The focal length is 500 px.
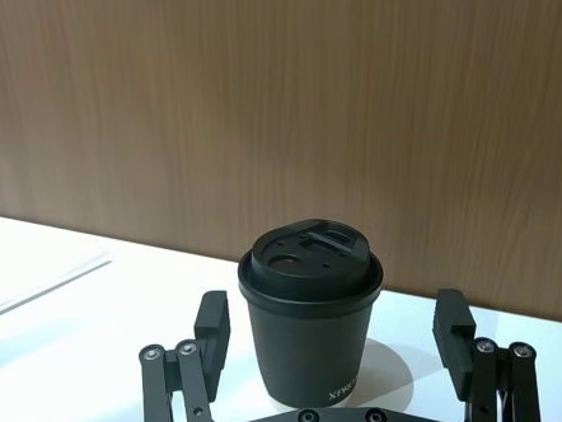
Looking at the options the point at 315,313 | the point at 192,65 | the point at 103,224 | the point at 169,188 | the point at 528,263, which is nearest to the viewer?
the point at 315,313

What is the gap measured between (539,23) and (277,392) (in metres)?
0.306

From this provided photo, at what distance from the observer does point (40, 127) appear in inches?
20.90

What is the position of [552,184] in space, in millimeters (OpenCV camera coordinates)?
(209, -20, 374)

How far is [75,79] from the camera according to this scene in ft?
1.612

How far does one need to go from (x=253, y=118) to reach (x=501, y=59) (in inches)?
8.14

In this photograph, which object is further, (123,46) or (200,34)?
(123,46)

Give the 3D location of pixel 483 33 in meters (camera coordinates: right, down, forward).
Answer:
(0.146, -0.128, 0.349)

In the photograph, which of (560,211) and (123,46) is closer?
(560,211)

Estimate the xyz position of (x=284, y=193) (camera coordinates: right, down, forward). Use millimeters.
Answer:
(3, -16, 461)

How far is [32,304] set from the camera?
44.5 cm

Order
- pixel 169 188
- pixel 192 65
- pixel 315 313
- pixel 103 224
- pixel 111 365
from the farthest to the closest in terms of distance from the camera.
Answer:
pixel 103 224
pixel 169 188
pixel 192 65
pixel 111 365
pixel 315 313

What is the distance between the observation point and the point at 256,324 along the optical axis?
30.0 centimetres

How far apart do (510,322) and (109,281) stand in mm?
361

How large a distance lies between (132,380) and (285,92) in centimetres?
25.3

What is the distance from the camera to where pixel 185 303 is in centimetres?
44.6

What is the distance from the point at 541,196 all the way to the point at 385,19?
7.18 inches

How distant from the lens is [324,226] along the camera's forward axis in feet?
1.079

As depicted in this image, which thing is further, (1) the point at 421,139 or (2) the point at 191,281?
(2) the point at 191,281

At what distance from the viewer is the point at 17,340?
1.313 ft

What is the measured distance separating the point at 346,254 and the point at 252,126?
18.8 centimetres

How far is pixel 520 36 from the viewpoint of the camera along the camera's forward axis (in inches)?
13.45

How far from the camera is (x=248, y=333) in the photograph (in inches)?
16.00
